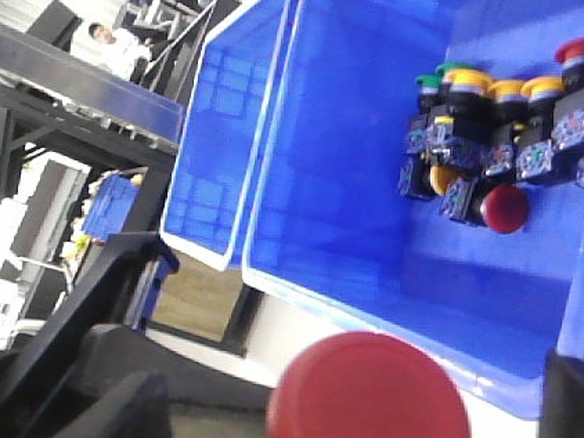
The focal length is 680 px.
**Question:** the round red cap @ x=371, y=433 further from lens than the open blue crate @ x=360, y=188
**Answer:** No.

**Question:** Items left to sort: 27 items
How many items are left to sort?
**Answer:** There are 27 items left to sort.

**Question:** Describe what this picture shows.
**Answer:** A close-up view from a gripper shows a round red object in front of blue crates, one of which holds small dark items with red, yellow, orange and green caps, with a person and some equipment in the background.

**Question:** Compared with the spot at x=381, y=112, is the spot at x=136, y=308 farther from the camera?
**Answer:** No.

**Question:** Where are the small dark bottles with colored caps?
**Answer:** They are grouped together inside a blue crate.

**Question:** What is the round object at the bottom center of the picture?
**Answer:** It is a blurry, round red object that looks like a cap or lid, seen close to the camera.

